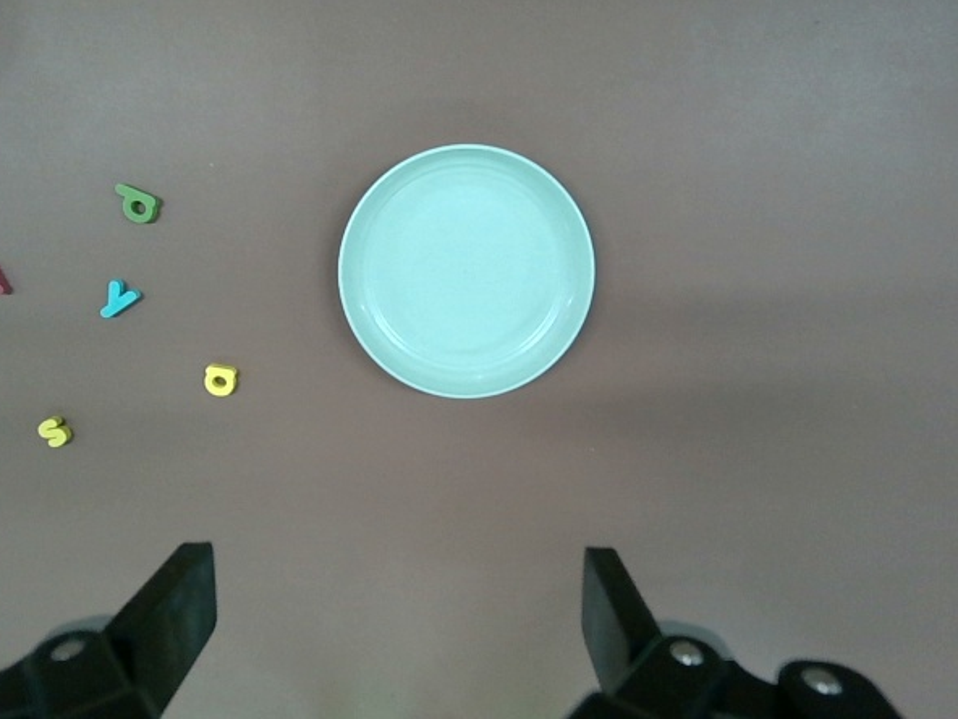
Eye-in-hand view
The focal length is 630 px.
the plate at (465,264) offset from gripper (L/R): Right by 3.0 centimetres.
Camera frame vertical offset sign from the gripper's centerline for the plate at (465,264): Up.
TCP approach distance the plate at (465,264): 35.1 centimetres.
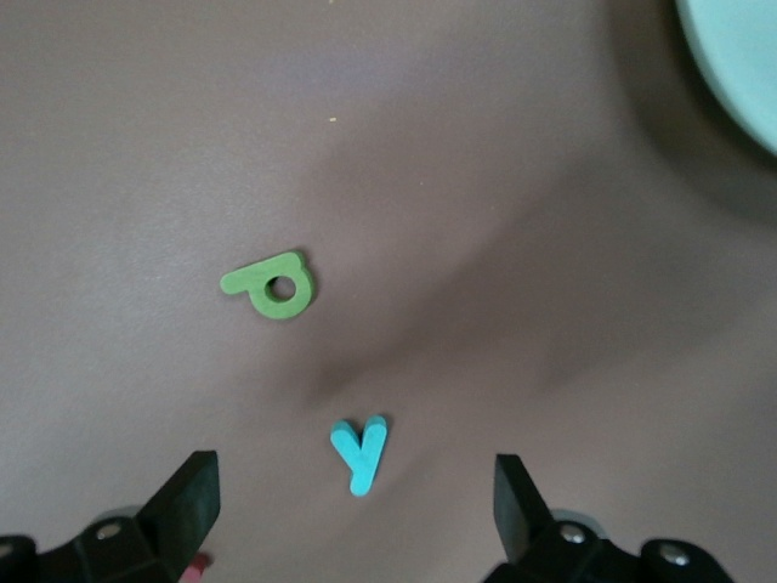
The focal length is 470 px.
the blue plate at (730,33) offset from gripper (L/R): Right by 13.1 centimetres.
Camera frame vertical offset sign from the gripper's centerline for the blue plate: Up.
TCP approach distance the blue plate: 1.7 centimetres.
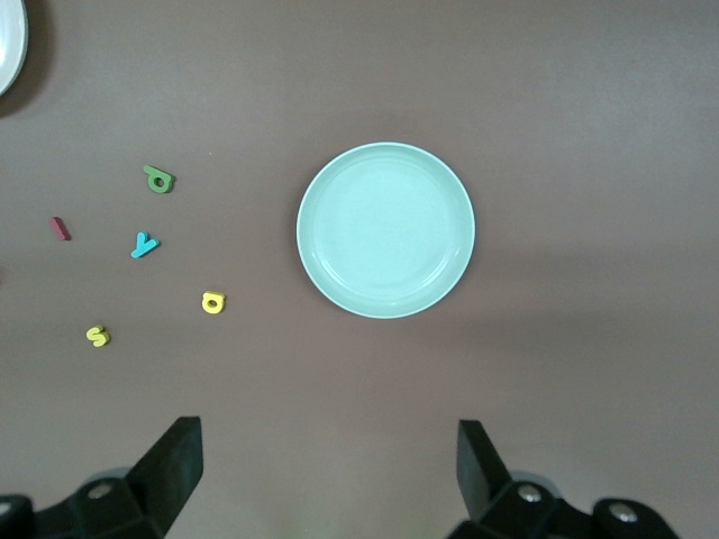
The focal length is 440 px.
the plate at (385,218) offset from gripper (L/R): Right by 4.1 centimetres.
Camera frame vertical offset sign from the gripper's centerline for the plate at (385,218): Up.
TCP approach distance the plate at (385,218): 34.8 centimetres.
